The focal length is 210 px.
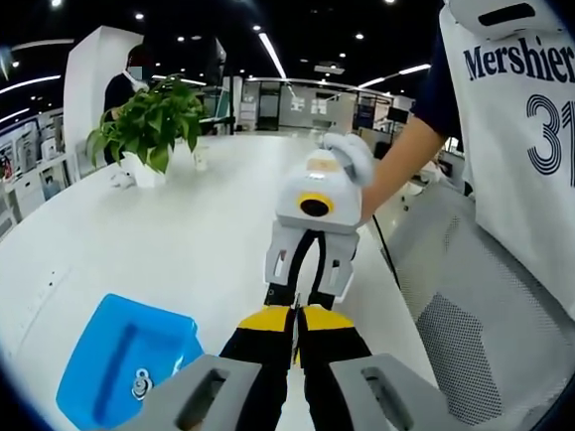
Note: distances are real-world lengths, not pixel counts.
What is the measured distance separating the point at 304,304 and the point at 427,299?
0.606ft

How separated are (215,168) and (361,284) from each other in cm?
66.8

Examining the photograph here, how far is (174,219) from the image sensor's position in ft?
1.325

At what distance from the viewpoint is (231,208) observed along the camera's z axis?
18.55 inches

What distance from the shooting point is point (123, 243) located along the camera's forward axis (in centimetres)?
31.1

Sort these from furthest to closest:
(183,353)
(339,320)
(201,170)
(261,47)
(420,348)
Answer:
1. (261,47)
2. (201,170)
3. (420,348)
4. (183,353)
5. (339,320)

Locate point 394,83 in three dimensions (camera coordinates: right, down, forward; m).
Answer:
(2.931, -3.622, 4.353)

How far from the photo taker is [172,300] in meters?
0.229

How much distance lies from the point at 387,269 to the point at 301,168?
247 millimetres

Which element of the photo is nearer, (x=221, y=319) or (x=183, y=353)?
(x=183, y=353)

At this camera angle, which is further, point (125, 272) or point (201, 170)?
point (201, 170)

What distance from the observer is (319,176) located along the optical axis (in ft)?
0.505

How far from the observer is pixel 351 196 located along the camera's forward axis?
16.0 cm

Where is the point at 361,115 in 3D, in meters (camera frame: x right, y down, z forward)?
(2.102, -2.834, 5.184)

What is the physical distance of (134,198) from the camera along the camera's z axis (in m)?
0.484

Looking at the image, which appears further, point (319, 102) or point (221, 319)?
point (319, 102)

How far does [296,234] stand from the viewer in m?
0.202

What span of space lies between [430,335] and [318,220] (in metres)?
0.235

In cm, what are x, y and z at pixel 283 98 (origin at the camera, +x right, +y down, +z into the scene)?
(-12.9, -329.2, 525.3)

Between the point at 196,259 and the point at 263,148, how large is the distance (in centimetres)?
92.9

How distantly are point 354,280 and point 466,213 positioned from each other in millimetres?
204

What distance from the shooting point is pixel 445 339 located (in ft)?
0.592

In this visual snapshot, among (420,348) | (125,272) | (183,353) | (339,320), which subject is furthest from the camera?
(125,272)
